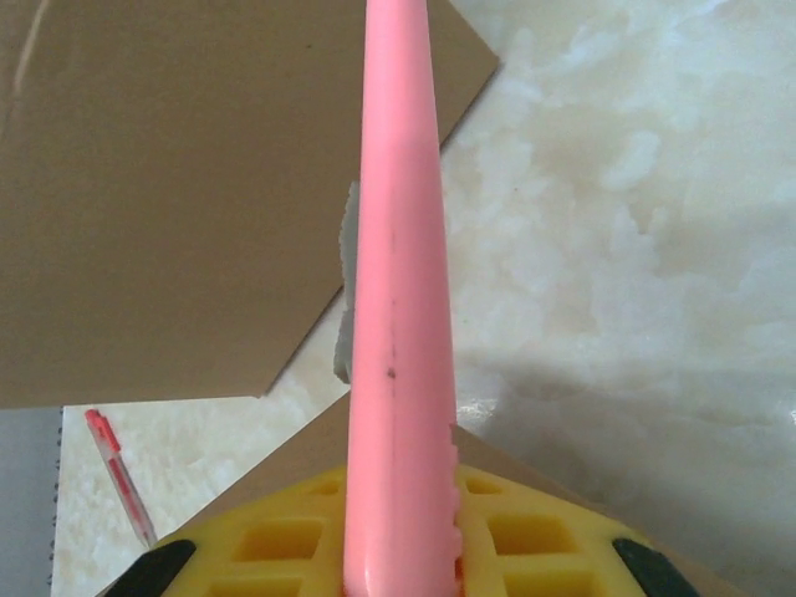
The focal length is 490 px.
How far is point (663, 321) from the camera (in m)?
0.186
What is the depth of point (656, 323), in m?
0.188
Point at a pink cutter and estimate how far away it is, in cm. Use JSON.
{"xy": [402, 534], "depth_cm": 5.4}
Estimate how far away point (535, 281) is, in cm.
21.6
